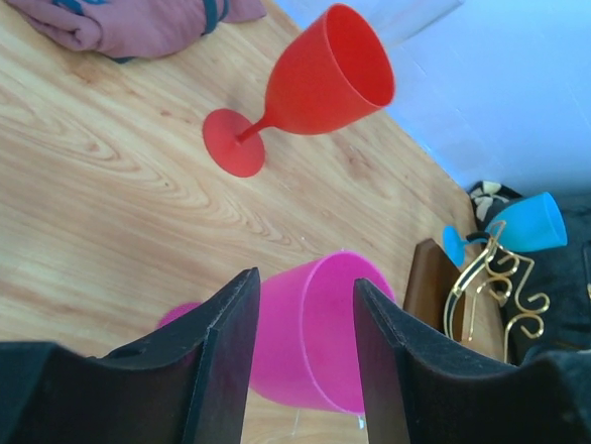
The surface at <387, 197> and the surface at <509, 88>: distance? -> About 25.8 centimetres.
The surface at <221, 235> and the surface at <44, 286>: distance? -> About 14.6 centimetres.
The surface at <134, 303> and the surface at <397, 70>: distance? -> About 50.6 centimetres.
camera to the surface at <221, 235> distance pls -> About 36.5 centimetres.
Is the surface at <514, 144> at less than 30 centimetres from the camera? -> Nope.
What's the range from the camera to the surface at <387, 197>? -> About 58.5 centimetres.
Please report the distance between the lens and the surface at <134, 303>. -> About 29.3 centimetres.
